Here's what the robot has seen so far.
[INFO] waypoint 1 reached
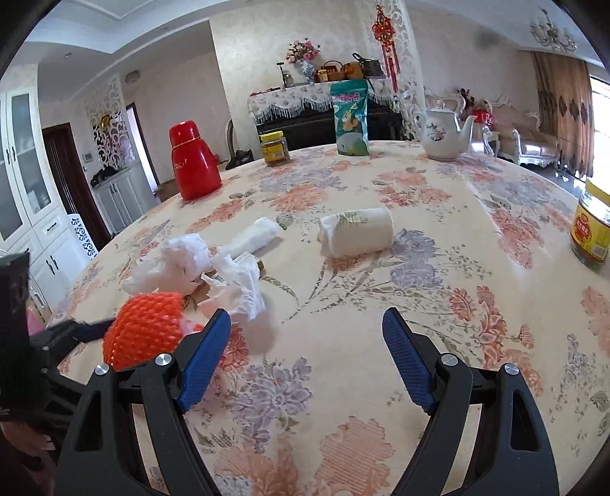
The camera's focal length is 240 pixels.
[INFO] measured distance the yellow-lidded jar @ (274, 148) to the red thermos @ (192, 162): 26.7 cm
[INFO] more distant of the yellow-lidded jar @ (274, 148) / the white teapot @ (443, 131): The yellow-lidded jar
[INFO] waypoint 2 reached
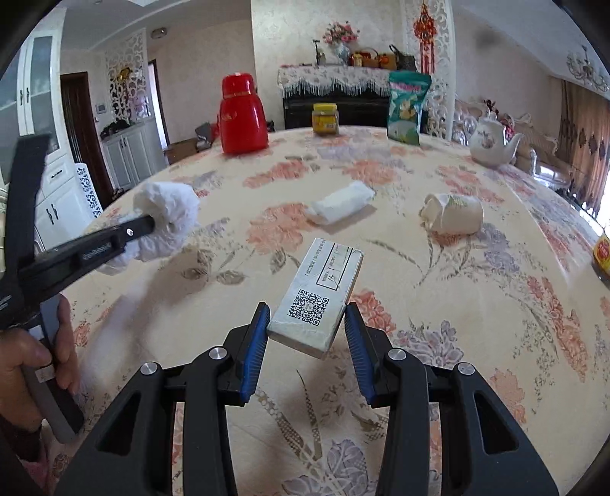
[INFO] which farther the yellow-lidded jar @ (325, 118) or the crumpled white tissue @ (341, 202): The yellow-lidded jar
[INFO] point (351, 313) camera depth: 10.9 cm
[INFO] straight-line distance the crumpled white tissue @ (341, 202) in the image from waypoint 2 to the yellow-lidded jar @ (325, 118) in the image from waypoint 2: 51.8 cm
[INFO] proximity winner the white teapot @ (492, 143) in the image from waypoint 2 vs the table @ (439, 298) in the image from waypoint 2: The table
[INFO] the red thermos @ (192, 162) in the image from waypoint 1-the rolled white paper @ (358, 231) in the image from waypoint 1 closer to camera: The rolled white paper
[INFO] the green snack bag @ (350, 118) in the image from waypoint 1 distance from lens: 60.2 cm
